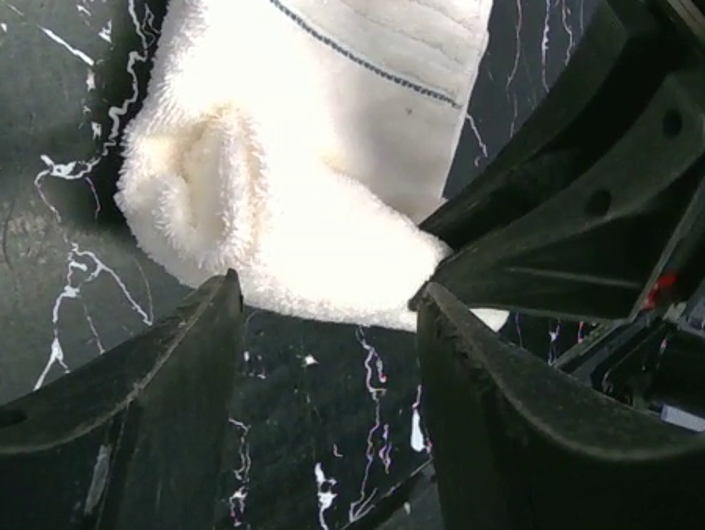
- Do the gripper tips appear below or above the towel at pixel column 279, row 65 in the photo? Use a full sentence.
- The gripper tips appear below the towel at pixel column 279, row 65 in the photo.
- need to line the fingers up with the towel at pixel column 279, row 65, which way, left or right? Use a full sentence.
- With the gripper as reference, the towel at pixel column 279, row 65 sits to the left.
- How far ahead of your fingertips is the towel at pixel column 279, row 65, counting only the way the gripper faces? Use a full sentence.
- The remaining forward travel before the fingers are even with the towel at pixel column 279, row 65 is 106 mm.
